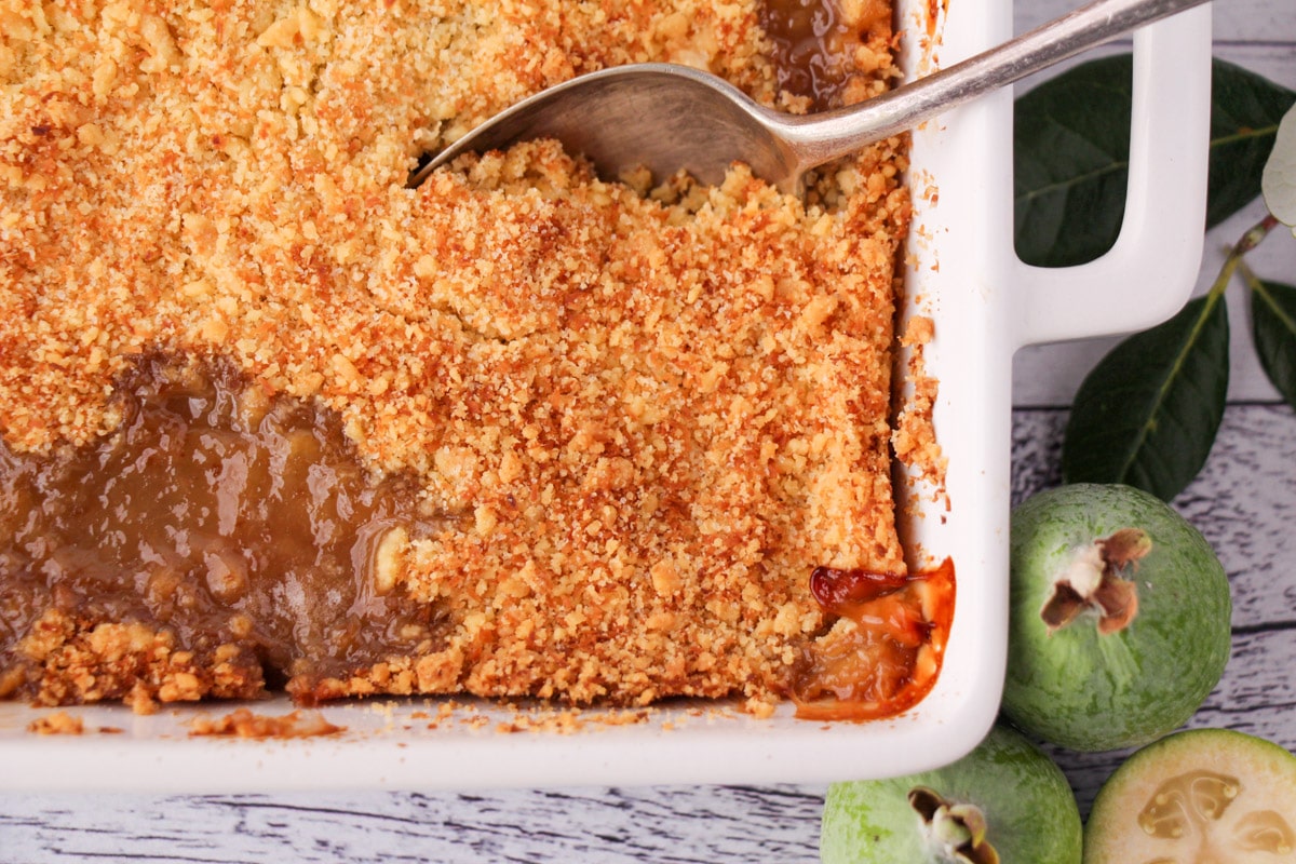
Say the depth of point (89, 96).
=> Point (89, 96) appears at a camera distance of 25.2 centimetres.
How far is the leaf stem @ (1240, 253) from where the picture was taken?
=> The leaf stem @ (1240, 253) sits 29.9 centimetres from the camera.
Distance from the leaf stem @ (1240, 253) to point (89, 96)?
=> Between point (89, 96) and the leaf stem @ (1240, 253), the distance is 21.3 centimetres.
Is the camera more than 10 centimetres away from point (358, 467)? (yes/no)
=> Yes
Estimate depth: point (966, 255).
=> The camera sees point (966, 255) at a depth of 24.1 centimetres.
